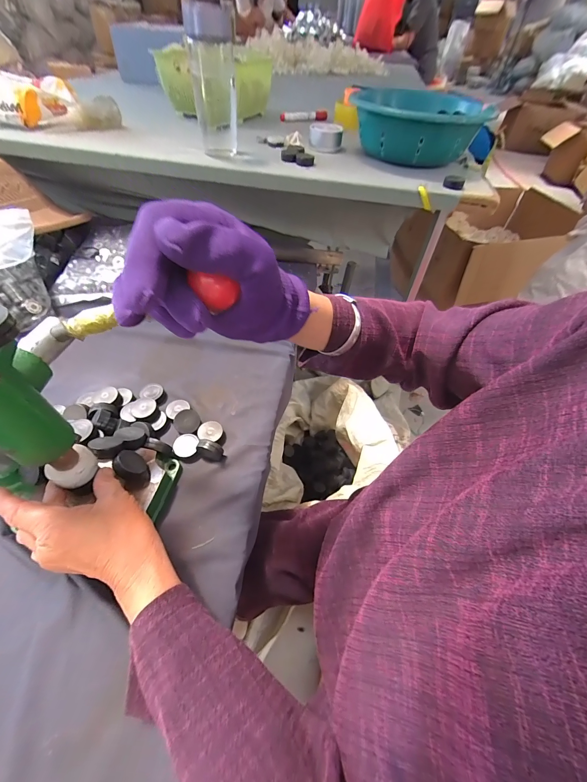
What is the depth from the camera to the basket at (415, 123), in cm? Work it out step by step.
Edge pixels: (351, 102), (499, 113)
True size parallel to the image plane: about 29.5 cm
Size in pixels = sqrt((499 - 351)^2 + (113 - 102)^2) = 148 px
Focal length: about 310 px
Depth = focal length * true size / size in pixels = 310 * 29.5 / 148 = 61.8 cm
